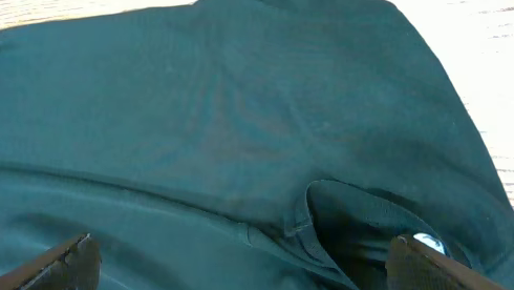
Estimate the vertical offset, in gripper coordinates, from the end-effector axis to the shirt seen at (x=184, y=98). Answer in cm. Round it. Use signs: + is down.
3
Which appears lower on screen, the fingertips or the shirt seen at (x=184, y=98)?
the fingertips
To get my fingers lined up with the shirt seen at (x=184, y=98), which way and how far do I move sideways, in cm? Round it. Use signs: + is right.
-6
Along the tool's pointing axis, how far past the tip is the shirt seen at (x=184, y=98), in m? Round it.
0.22
